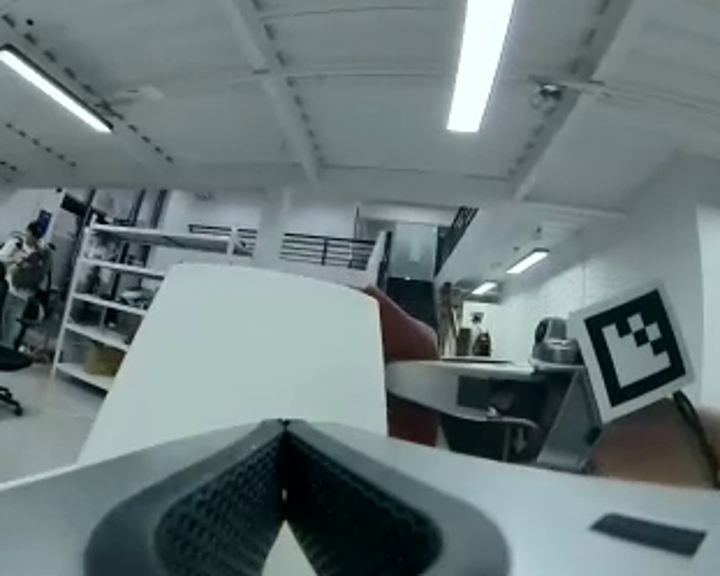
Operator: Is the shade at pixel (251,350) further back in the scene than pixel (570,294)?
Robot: No.
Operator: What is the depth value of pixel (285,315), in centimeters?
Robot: 17.0 cm.
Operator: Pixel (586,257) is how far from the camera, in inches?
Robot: 152.4 in.
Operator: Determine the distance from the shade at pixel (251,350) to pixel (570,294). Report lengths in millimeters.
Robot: 4798 mm.
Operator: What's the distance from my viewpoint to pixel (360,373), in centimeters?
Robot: 18.7 cm.
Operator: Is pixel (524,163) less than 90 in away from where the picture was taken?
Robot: No.
